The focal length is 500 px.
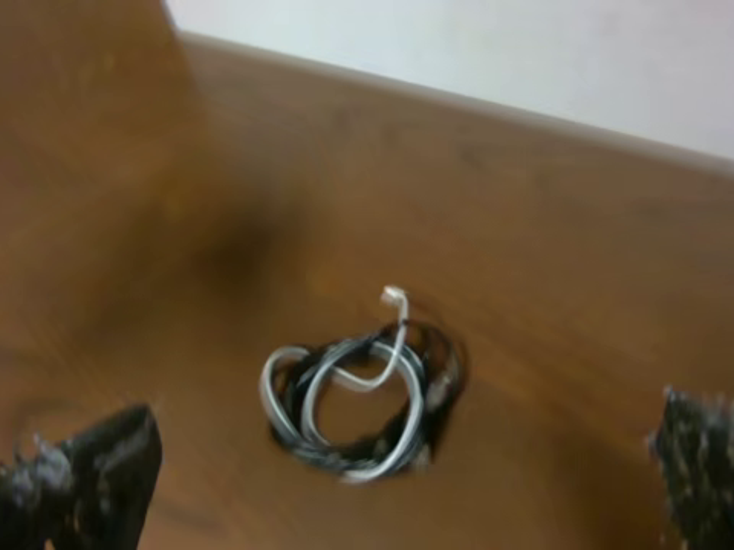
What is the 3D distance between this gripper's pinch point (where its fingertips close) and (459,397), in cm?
27.4

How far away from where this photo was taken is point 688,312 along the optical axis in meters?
0.37

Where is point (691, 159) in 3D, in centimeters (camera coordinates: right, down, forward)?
(33.8, -12.0, 49.1)

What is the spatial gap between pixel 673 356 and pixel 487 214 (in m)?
0.21

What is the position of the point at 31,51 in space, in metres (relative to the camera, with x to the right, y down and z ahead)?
(-0.534, -0.358, 0.820)

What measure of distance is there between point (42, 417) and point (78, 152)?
0.43 m

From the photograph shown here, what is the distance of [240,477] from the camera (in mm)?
345

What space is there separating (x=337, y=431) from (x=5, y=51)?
0.83 m

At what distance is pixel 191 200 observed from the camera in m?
0.58

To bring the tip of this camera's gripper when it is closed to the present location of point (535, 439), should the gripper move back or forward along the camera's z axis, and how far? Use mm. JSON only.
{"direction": "forward", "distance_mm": 230}

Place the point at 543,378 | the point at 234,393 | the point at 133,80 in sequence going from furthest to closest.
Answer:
the point at 133,80
the point at 234,393
the point at 543,378

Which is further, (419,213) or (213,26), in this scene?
(213,26)

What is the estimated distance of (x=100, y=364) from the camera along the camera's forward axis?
43.5 centimetres

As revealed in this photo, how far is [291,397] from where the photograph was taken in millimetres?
366

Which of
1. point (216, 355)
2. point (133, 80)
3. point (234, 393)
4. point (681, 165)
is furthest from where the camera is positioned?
point (133, 80)

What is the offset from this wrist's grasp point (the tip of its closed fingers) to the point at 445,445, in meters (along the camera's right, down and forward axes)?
(0.048, 0.081, 0.239)

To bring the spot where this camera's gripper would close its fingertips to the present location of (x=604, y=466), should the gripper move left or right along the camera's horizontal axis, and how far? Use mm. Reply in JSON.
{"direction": "right", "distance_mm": 145}

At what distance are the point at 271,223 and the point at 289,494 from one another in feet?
0.93

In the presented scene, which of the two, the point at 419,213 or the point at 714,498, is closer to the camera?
the point at 714,498

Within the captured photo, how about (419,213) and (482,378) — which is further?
(419,213)

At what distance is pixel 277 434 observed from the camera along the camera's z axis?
0.35 metres

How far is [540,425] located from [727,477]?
0.906 ft

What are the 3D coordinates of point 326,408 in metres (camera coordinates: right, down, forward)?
(-0.029, 0.099, 0.369)

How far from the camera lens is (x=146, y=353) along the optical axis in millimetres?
435

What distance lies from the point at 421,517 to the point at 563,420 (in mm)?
115

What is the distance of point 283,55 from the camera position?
0.81 m

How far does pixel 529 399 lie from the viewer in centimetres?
34.5
